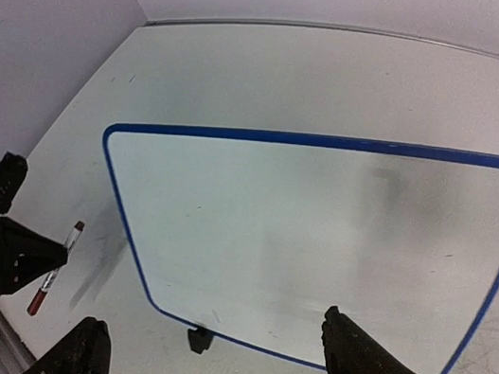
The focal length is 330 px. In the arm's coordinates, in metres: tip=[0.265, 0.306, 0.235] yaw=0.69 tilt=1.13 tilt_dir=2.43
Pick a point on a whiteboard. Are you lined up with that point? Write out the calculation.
Whiteboard: pixel (258, 228)
Spot straight below the gripper: (298, 360)
Gap right in the picture ~ -0.004 m
Gap up in the picture ~ 0.083 m
Picture right, in the arm's axes = (cos(yaw), sin(yaw)) = (cos(0.69), sin(0.69)) = (0.771, 0.637)
Picture up, in the arm's axes = (-sin(yaw), cos(yaw)) = (-0.637, 0.771)
Move = gap right * picture right + gap up * picture up = -0.004 * (0.771, 0.637) + 0.083 * (-0.637, 0.771) = (-0.056, 0.061) m
New position = tip + move = (0.265, 0.306) + (-0.056, 0.061) = (0.209, 0.367) m
Length of the move = sqrt((-0.056)**2 + 0.061**2) = 0.083 m
Lined up (within 0.02 m)? 0.083 >= 0.02, so no
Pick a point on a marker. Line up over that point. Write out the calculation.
Marker: pixel (42, 293)
Spot straight below the gripper: (298, 360)
Gap right in the picture ~ -0.278 m
Gap up in the picture ~ 0.069 m
Picture right, in the arm's axes = (cos(yaw), sin(yaw)) = (cos(0.69), sin(0.69)) = (0.771, 0.637)
Picture up, in the arm's axes = (-sin(yaw), cos(yaw)) = (-0.637, 0.771)
Move = gap right * picture right + gap up * picture up = -0.278 * (0.771, 0.637) + 0.069 * (-0.637, 0.771) = (-0.258, -0.124) m
New position = tip + move = (0.265, 0.306) + (-0.258, -0.124) = (0.007, 0.182) m
Length of the move = sqrt((-0.258)**2 + (-0.124)**2) = 0.286 m
Lined up before moving (within 0.02 m)? 0.286 >= 0.02, so no
